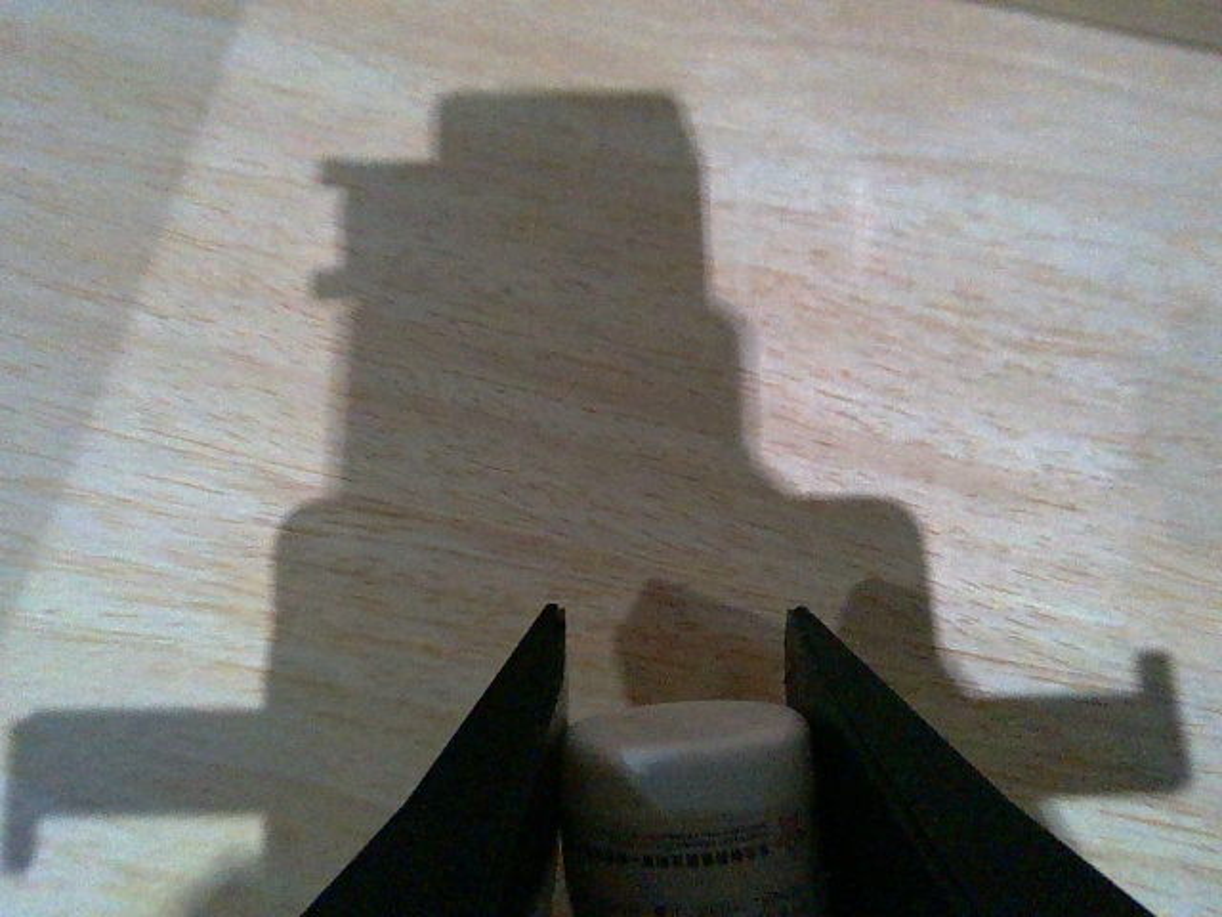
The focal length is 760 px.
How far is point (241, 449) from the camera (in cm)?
12.0
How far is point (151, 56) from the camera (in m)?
0.133
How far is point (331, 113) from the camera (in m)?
0.132
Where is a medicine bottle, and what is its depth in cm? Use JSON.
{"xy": [688, 805], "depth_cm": 7.6}
